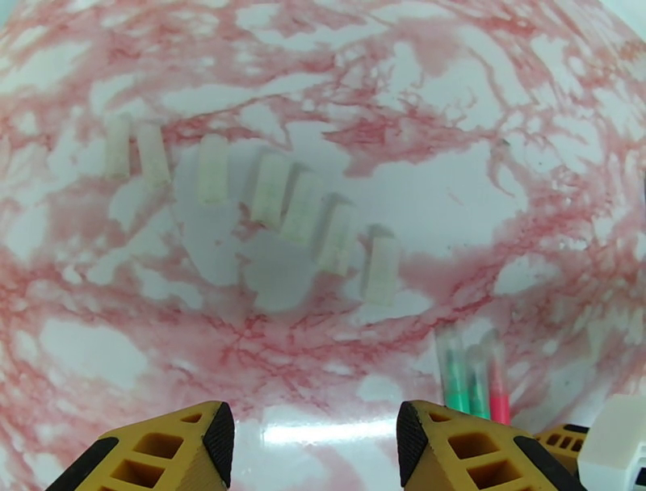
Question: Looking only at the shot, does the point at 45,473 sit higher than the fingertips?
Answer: no

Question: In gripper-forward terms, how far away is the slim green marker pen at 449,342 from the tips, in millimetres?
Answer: 84 millimetres

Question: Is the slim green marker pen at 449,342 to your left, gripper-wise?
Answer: no

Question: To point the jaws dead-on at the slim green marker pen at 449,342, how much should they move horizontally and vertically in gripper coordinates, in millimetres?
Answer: right: 78 millimetres, down: 51 millimetres

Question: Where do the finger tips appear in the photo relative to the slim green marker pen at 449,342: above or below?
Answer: below

